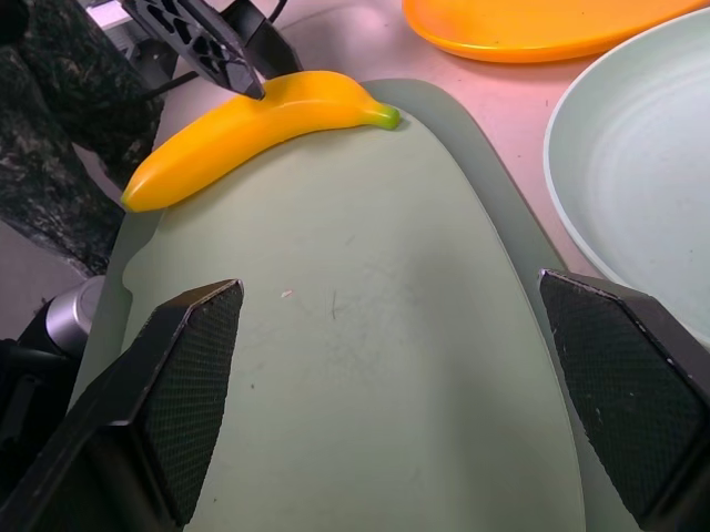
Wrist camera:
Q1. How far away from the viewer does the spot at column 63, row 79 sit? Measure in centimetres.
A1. 63.9 centimeters

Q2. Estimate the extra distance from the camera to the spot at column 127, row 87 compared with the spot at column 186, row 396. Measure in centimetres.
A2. 65.4 centimeters

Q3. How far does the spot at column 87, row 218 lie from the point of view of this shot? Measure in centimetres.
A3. 65.6 centimeters

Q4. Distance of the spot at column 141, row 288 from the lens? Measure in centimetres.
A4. 23.3 centimeters

